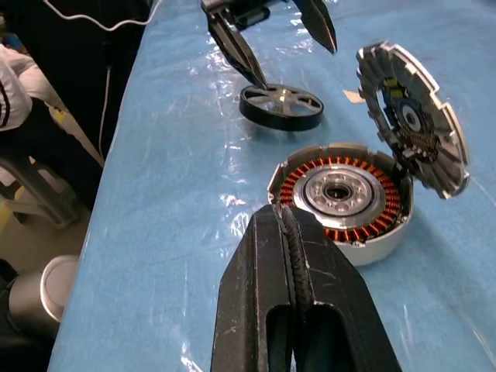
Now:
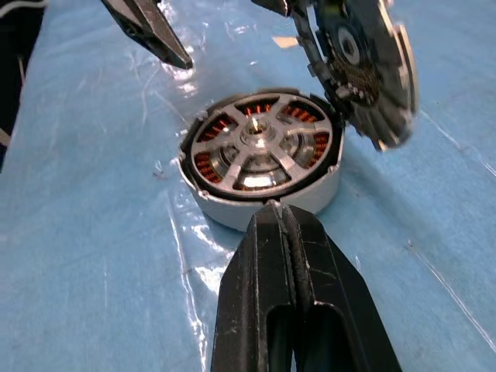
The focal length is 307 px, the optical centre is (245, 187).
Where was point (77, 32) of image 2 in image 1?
[169, 59]
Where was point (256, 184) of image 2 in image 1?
[327, 224]
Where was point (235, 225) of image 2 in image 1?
hidden
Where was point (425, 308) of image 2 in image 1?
[463, 363]
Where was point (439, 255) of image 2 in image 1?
[481, 319]
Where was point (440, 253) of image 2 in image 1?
[483, 318]
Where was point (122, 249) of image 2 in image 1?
[201, 258]
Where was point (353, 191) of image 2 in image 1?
[407, 246]
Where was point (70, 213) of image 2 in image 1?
[159, 220]
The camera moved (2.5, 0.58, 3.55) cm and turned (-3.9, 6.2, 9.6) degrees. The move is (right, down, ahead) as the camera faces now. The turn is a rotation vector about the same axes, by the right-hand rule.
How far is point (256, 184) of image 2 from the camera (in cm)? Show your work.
Match in image 1: (327, 224)
Lens distortion: small
Corrected for the turn = (327, 224) rotated by (3.9, -6.2, -9.6) degrees = (295, 191)
Disparity in x = 295 - 256 = 39 px
Pixels from centre = 295 - 245 = 50 px
Depth = (focal length · move right - pixels from centre · move ahead) / disparity = (307 · 2.5 - 50 · 3.55) / 39 = (767.5 - 177.5) / 39 = 590 / 39 = 15.1 cm
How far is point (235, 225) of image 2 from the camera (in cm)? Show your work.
Match in image 1: hidden, so can't triangulate
Estimated depth ≈ 15.8 cm
